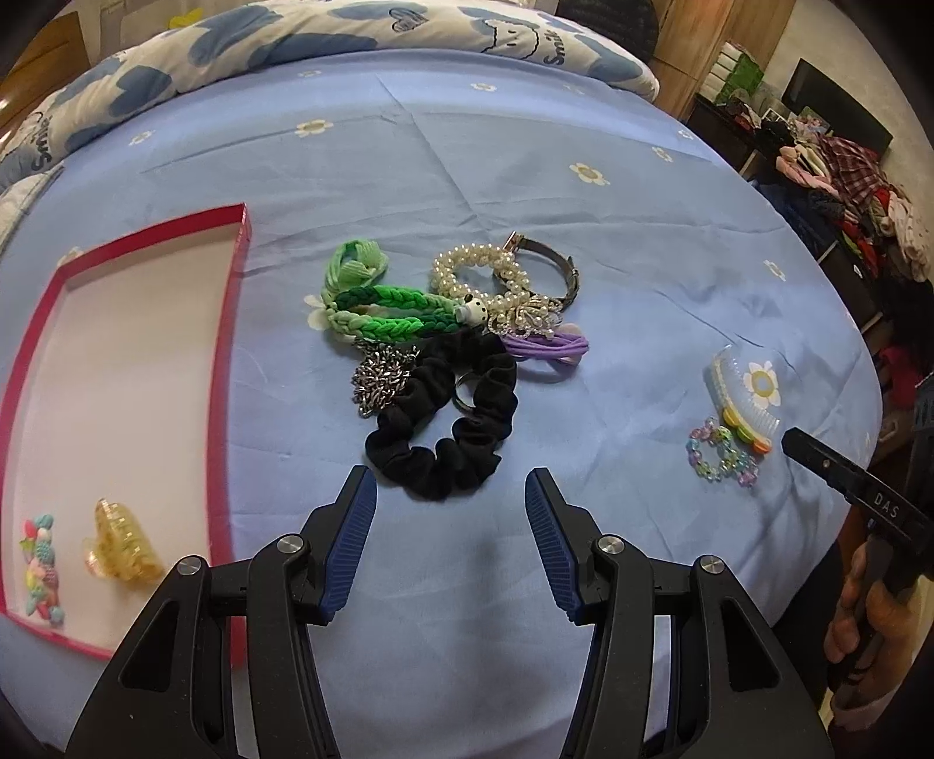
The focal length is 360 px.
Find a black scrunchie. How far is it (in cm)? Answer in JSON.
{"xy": [465, 462], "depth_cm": 14.9}
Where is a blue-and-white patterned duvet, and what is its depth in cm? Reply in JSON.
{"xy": [452, 652], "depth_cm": 11.9}
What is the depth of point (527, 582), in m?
0.139
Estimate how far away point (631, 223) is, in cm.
30.8
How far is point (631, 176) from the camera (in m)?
0.377
